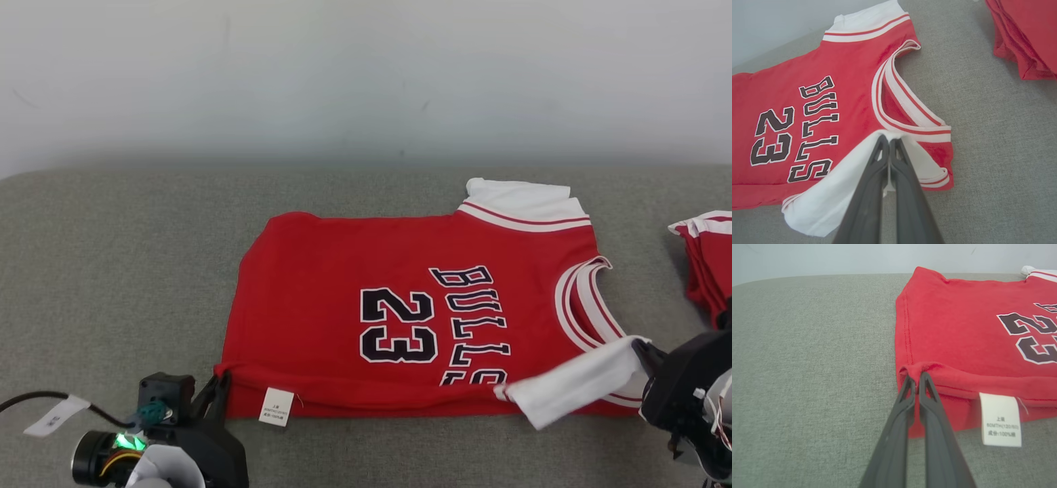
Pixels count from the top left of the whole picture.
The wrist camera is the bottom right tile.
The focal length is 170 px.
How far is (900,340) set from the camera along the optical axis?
0.631 feet

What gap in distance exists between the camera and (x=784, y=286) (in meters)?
0.307

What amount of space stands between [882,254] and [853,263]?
0.085 metres

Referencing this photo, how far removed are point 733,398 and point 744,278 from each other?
496mm

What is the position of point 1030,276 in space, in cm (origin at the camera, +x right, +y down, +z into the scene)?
(25.9, -17.4, 28.1)

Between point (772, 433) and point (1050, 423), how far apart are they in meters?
0.249

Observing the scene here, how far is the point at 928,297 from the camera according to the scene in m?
0.239

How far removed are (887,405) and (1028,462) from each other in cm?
12.9

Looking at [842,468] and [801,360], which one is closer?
[842,468]

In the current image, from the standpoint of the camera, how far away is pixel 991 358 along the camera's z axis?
17.6cm

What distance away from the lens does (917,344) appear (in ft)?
0.626

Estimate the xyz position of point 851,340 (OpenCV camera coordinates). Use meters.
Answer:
(-0.049, -0.029, 0.200)

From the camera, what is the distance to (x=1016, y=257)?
45.4 centimetres

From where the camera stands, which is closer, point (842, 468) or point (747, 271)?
point (842, 468)

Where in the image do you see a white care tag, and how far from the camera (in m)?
(1000, 420), 0.098 m

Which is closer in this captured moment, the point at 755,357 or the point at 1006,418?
the point at 1006,418

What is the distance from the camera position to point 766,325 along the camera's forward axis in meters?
0.233

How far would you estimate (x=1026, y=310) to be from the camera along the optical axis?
0.227 meters
